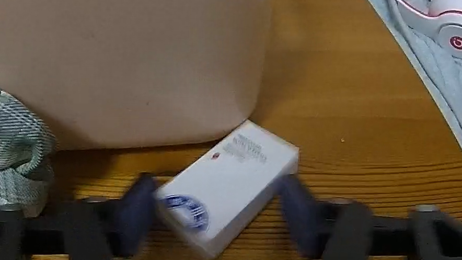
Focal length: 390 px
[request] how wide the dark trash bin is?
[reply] No dark trash bin in view, so I can't say.
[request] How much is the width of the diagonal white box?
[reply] 0.033 m.
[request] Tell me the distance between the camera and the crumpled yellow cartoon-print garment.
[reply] I can't spot any crumpled yellow cartoon-print garment.
